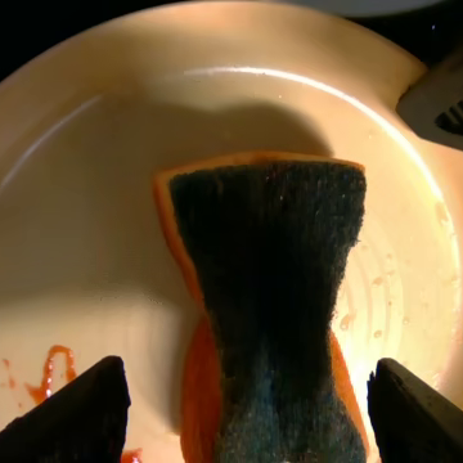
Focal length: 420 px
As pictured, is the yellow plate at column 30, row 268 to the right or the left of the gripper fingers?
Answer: left
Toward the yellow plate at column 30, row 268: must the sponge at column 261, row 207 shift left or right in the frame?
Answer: left
